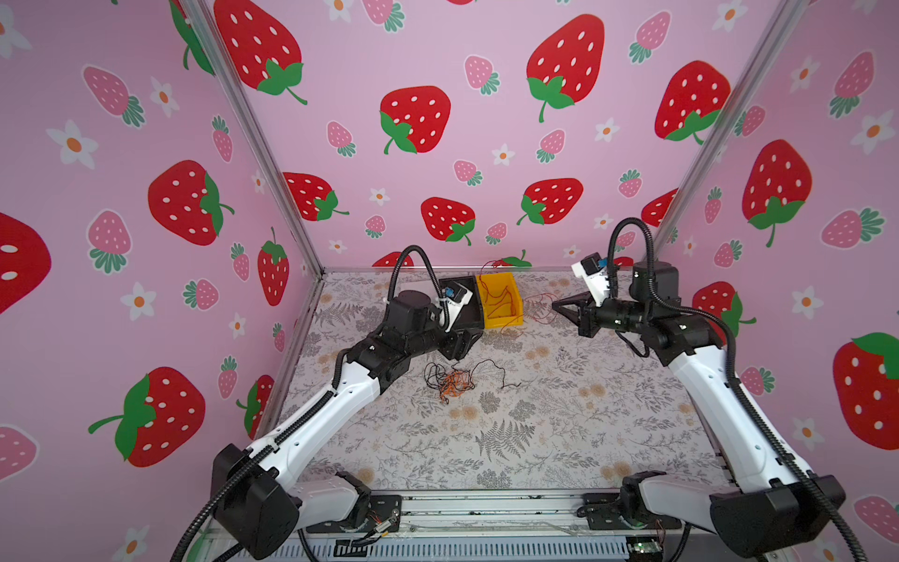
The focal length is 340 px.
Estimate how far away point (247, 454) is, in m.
0.42
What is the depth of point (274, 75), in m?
0.79
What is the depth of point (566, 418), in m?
0.89
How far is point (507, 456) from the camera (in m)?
0.84
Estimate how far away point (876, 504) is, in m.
0.56
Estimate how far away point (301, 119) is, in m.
0.86
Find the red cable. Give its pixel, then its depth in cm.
(495, 297), 114.4 cm
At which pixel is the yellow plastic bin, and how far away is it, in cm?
(502, 303), 110.2 cm
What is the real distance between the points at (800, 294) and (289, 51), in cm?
119.6
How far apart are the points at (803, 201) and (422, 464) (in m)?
0.98
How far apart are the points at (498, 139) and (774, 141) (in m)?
0.62
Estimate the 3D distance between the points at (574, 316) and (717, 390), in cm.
27.4
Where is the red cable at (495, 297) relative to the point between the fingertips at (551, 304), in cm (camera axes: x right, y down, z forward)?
-7.9, -2.2, 43.0
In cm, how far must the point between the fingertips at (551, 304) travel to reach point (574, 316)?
5.3
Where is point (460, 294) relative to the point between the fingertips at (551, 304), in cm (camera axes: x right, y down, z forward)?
-19.0, -2.0, -7.6
